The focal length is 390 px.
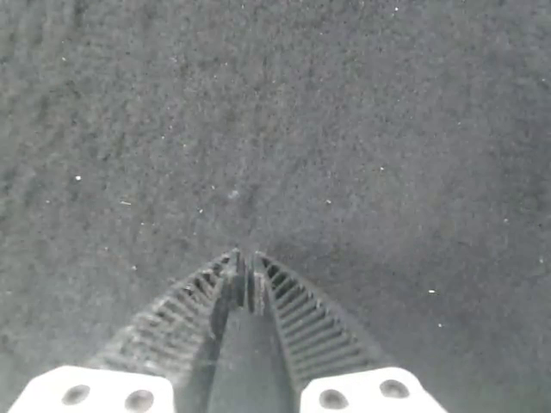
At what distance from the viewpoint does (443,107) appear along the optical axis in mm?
161

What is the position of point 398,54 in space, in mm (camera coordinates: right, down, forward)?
(53, -61, 163)

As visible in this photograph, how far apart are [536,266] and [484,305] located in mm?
26

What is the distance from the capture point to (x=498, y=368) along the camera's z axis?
6.07 inches

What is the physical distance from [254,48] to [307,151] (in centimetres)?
4.9

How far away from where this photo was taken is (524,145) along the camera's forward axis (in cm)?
15.9

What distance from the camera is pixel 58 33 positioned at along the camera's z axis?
162 mm

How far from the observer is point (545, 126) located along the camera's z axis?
6.25 inches

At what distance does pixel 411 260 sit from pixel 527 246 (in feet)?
0.154

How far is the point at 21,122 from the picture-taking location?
16.0 centimetres

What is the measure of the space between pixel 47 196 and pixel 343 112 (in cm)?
12.2

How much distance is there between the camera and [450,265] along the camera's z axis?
158mm

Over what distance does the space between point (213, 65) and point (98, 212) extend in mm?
75

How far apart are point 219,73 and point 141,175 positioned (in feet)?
0.172

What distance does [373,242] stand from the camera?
0.153 m

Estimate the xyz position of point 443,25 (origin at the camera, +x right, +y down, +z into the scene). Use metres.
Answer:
(0.072, -0.073, 0.163)

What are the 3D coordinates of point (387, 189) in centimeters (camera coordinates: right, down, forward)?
(4.6, -0.5, 15.4)

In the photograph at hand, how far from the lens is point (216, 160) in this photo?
0.507ft
